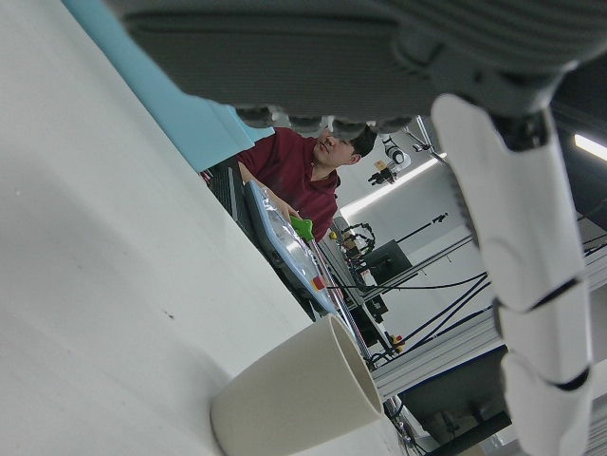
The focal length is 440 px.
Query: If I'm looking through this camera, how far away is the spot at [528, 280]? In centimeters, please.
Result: around 8.6 centimeters
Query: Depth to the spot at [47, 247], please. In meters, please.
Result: around 0.245 meters
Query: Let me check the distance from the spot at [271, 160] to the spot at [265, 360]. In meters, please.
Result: around 1.436 meters
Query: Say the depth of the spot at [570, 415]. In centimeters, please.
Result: around 11.5 centimeters
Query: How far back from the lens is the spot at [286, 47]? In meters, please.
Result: around 0.079 meters
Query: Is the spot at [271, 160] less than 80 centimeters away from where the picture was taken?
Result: no
